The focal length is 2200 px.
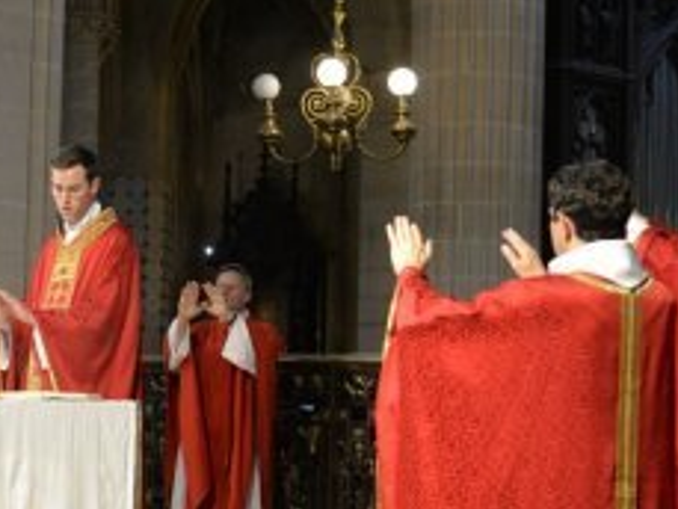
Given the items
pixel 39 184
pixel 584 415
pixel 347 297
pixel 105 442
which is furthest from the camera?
pixel 347 297

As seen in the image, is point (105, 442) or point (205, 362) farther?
point (205, 362)

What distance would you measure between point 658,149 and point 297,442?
7.42m

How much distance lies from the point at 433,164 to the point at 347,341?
10189mm

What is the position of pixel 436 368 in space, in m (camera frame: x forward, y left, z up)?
(5.68, -0.25, -0.29)

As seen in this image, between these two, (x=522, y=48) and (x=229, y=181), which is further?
(x=229, y=181)

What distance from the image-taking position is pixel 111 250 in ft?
27.3

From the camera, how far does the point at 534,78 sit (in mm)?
15356

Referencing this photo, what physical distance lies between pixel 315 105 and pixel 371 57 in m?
5.90

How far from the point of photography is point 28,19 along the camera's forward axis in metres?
10.1

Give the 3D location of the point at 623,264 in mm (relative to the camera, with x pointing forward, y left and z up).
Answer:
(5479, -696, -26)

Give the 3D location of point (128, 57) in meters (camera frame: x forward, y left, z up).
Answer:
(26.50, 2.54, 2.38)

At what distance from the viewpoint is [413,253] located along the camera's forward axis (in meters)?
5.61

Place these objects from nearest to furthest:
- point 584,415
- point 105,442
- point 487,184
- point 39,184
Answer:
point 584,415
point 105,442
point 39,184
point 487,184

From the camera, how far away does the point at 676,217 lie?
56.2 feet

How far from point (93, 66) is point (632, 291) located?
15947 mm

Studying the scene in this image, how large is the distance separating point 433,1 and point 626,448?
33.0 feet

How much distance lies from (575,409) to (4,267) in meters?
4.85

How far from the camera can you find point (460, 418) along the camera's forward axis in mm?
5623

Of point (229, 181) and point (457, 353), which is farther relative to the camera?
point (229, 181)

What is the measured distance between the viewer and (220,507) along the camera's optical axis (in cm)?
996

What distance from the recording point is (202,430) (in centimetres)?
1003

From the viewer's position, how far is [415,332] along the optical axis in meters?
5.68
